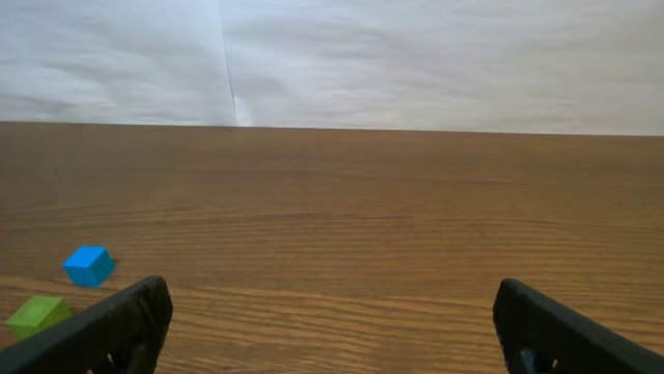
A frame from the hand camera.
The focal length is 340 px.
Sideways distance, fingertips to the green cube seen at (45,311)?
=> left: 22.6 centimetres
In the direction the gripper is pointing, how far off is the small blue plastic cube seen at (88,265)?
=> 16.4 centimetres
Is the small blue plastic cube seen at (88,265) sitting left or right of the fingertips?
=> left
find the forward offset of the green cube seen at (45,311) from the fingertips along the gripper's pointing direction
=> 11.1 centimetres
